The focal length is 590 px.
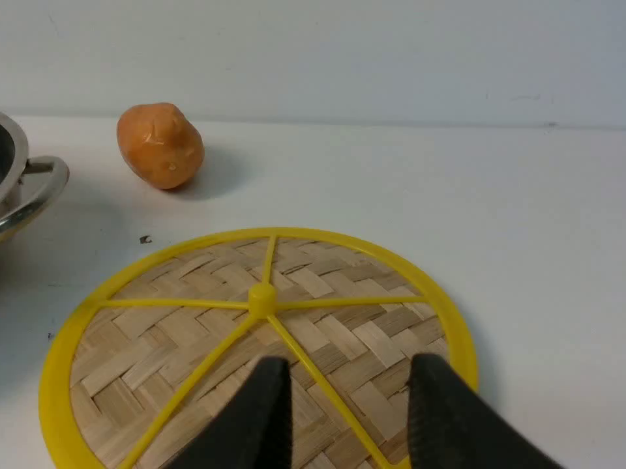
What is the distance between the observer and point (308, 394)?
0.907ft

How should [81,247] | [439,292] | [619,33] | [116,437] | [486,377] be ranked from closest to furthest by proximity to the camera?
[116,437] < [486,377] < [439,292] < [81,247] < [619,33]

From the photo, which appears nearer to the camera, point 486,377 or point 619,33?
point 486,377

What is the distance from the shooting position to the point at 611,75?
0.528 meters

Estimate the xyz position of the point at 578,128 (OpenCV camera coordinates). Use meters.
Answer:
(0.251, -0.100, 0.555)

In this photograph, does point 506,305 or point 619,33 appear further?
point 619,33

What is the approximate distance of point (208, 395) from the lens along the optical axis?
27.9cm

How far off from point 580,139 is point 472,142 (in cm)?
10.1

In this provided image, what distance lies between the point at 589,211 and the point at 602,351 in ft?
0.498

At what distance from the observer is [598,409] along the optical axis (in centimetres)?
28.8

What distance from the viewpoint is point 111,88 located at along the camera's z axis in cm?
58.1

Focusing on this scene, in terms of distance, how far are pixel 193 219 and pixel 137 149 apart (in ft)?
0.217

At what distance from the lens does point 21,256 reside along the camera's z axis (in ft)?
1.313

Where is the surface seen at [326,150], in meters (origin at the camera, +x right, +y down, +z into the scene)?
(0.012, -0.074, 0.526)

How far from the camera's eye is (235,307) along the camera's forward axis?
12.77 inches

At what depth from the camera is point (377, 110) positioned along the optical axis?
22.36 inches

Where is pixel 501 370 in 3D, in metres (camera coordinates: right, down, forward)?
(0.099, 0.072, 0.309)

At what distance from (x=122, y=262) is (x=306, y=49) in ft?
0.870

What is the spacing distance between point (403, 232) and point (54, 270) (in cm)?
23.4

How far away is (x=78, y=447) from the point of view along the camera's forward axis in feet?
0.841

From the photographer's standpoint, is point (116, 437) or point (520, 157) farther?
point (520, 157)

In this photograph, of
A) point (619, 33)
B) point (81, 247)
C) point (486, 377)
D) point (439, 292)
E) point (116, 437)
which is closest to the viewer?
point (116, 437)
